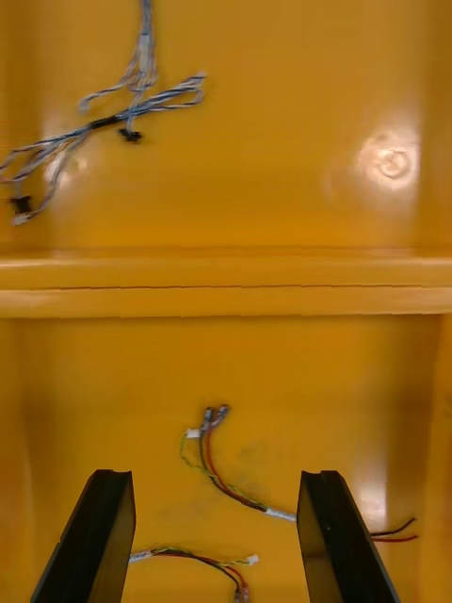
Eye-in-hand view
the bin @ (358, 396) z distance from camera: 27.0 centimeters
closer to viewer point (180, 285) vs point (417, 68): Point (180, 285)
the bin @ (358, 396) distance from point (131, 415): 16.5 centimeters
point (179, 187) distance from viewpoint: 24.4 centimeters
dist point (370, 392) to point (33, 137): 29.0 centimeters
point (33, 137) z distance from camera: 23.8 centimeters
